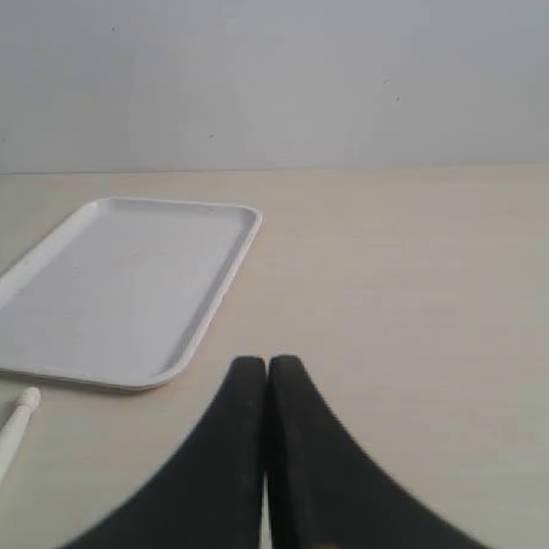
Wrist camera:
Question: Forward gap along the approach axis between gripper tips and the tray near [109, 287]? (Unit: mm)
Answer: 349 mm

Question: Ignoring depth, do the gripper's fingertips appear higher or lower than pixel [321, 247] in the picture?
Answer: lower

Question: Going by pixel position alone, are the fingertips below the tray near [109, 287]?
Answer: yes

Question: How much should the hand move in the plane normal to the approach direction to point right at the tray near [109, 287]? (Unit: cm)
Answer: left 12 cm and down 14 cm

